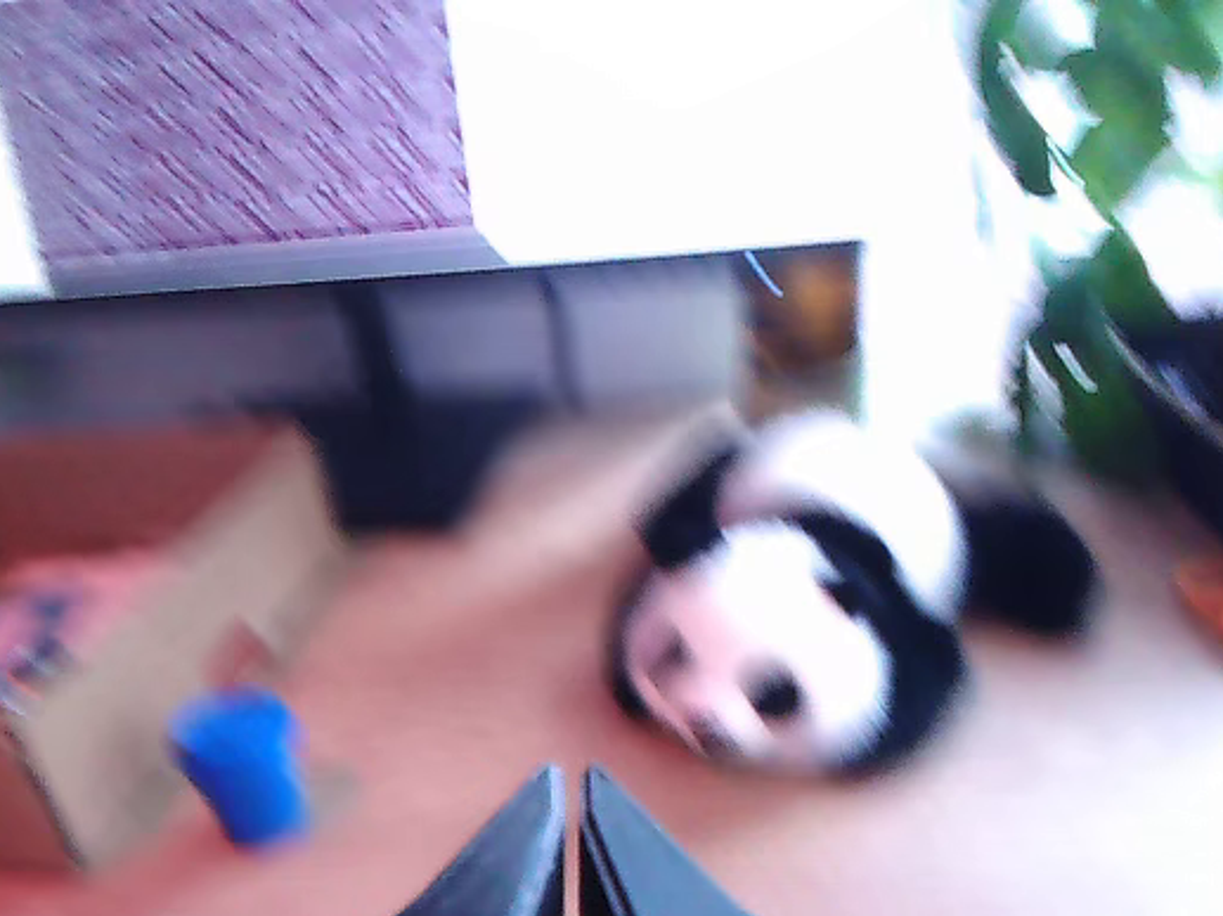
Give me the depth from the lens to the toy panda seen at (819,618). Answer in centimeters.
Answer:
roughly 31.2 cm
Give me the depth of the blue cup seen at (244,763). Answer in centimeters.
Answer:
roughly 31.8 cm
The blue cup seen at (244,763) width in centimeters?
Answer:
roughly 3.2 cm
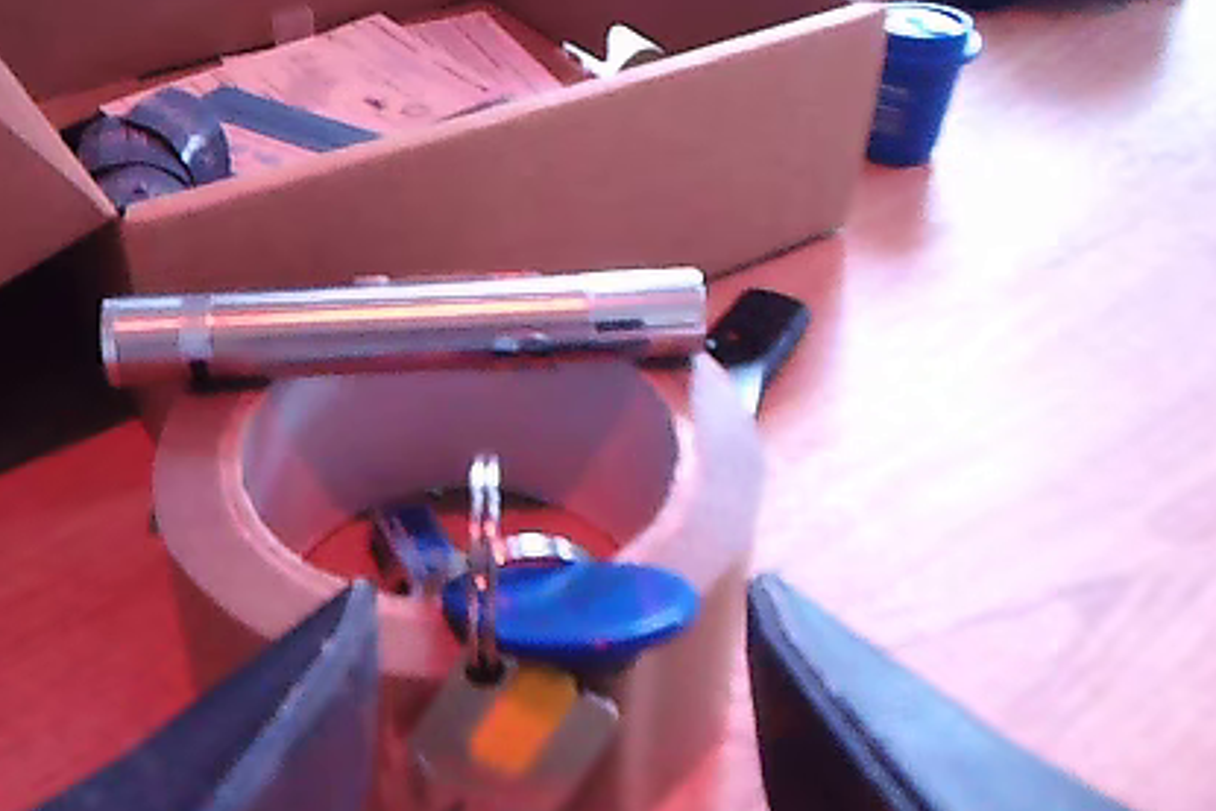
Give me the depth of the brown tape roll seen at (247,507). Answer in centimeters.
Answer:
roughly 21.6 cm
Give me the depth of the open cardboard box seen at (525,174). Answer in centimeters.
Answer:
roughly 30.2 cm
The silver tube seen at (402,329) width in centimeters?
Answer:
roughly 1.5 cm
